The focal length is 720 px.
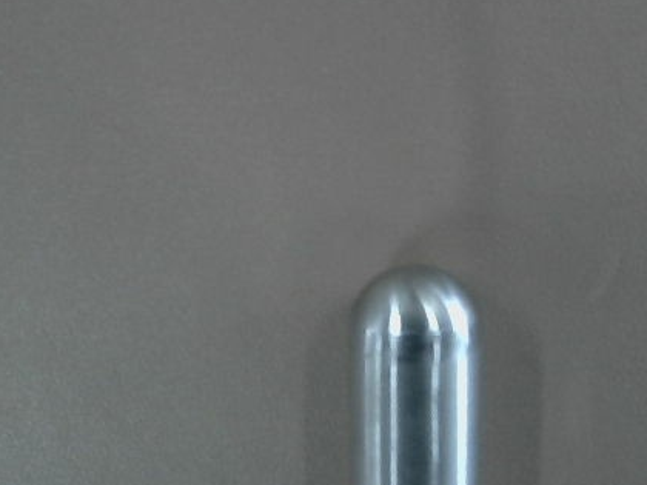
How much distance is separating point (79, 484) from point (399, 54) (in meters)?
0.114

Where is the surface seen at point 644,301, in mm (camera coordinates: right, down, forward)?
(64, 12, 139)

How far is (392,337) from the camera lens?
13.7 cm

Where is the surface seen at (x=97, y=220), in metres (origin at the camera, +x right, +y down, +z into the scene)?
(-0.045, -0.004, 0.145)

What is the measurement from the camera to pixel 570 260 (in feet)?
0.455

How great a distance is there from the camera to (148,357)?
152 mm

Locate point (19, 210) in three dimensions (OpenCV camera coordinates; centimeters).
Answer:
(-6.0, -0.6, 14.6)

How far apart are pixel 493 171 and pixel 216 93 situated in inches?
2.16

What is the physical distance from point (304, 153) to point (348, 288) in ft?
0.094

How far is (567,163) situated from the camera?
0.134 m

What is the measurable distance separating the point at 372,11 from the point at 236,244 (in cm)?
5.2

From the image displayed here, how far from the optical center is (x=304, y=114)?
136 millimetres

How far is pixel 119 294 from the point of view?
149mm

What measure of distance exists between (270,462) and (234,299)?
0.037 meters

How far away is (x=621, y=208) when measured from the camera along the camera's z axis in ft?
0.444

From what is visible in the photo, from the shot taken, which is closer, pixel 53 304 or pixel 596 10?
pixel 596 10

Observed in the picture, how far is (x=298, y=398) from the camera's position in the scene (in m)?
0.151

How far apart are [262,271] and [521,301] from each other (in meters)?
0.052

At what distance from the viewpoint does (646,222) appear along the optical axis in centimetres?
13.6

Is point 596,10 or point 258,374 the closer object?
point 596,10
